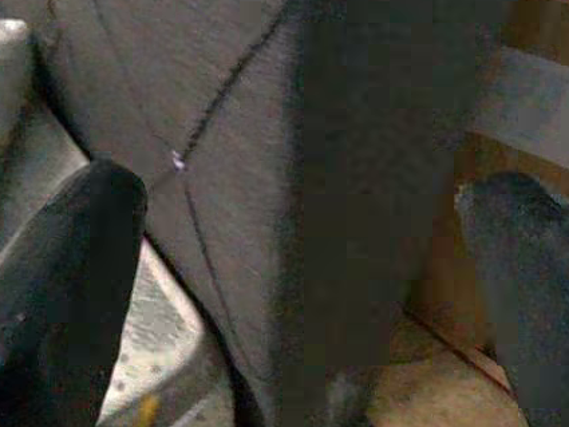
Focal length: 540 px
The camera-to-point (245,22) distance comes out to 26.9 cm.
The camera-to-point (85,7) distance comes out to 45.2 cm.
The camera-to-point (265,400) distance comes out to 55.4 cm.
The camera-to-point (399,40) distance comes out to 30.6 cm.
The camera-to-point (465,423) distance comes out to 82.5 cm.
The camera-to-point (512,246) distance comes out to 8.6 cm.
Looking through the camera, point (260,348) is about 48.1 cm away.
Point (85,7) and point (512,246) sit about 46.0 cm from each other.
